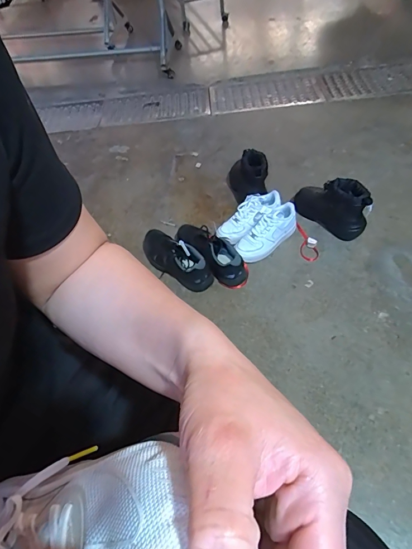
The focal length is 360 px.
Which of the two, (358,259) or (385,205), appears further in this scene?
(385,205)

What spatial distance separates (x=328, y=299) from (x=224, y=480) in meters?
1.032

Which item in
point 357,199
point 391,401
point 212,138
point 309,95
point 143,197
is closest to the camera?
point 391,401

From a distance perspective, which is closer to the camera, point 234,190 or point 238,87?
point 234,190

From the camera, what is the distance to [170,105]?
6.359 ft

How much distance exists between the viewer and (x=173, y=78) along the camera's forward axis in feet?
6.886

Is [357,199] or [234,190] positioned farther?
[234,190]

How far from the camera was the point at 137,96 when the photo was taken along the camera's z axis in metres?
2.014

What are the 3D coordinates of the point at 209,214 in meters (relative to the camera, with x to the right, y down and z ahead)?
(0.011, -0.229, 1.355)

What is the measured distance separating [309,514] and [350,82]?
7.813 feet

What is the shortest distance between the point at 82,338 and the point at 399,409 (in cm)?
86.5

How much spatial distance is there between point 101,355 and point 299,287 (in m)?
0.933

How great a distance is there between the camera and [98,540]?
16.2cm

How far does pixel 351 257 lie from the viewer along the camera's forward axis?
1.176m

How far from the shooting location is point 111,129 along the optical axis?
72.54 inches

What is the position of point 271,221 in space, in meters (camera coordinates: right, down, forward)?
(0.217, -0.176, 1.179)

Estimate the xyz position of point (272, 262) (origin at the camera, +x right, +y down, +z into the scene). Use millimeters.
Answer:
(226, -42, 1218)

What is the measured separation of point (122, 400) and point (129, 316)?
17.8 centimetres

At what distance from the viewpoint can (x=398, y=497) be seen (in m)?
0.766

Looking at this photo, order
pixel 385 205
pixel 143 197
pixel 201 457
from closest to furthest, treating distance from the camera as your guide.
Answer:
1. pixel 201 457
2. pixel 385 205
3. pixel 143 197

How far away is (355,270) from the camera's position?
1144mm

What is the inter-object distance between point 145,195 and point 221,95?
854 mm

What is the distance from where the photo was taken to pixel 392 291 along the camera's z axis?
1.073 metres
